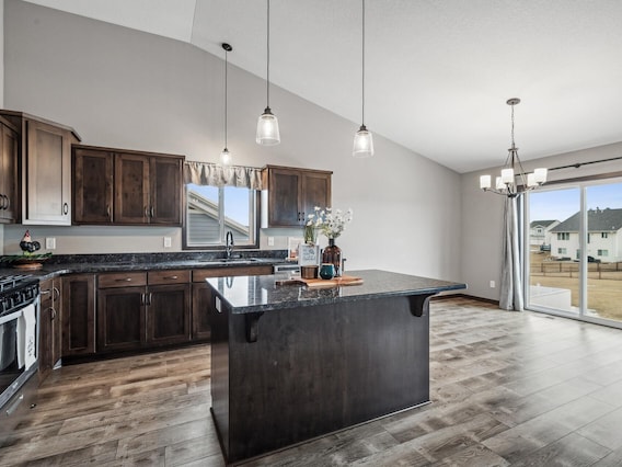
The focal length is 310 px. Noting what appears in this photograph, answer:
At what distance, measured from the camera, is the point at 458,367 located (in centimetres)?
309

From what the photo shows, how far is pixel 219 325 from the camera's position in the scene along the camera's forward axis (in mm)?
1959

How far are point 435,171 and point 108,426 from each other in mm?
6116

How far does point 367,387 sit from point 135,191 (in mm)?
3152

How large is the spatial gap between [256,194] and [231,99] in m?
1.37

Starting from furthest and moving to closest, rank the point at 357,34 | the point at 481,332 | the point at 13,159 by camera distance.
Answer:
the point at 481,332, the point at 357,34, the point at 13,159

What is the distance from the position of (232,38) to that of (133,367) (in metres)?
3.93

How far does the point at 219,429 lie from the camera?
1969 millimetres

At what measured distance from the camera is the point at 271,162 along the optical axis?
4.62 meters

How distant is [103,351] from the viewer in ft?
10.2

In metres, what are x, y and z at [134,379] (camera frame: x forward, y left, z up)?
(2.75, 1.60, -1.32)

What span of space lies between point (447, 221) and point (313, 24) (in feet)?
14.6

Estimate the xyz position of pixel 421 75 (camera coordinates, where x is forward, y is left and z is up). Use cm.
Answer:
(375, -129, 186)

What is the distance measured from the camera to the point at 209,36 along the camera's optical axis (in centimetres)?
392

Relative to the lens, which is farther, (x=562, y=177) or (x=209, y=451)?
(x=562, y=177)

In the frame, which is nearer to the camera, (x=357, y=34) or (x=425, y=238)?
(x=357, y=34)

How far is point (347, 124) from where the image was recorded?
527cm

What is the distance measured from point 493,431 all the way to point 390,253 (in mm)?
3691

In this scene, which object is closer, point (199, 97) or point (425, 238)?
point (199, 97)

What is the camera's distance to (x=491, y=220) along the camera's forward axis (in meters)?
5.88

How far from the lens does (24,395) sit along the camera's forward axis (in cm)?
209

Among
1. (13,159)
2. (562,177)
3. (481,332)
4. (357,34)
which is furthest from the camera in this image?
(562,177)

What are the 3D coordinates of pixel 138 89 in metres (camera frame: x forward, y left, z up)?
(3.84, 2.17, 1.80)
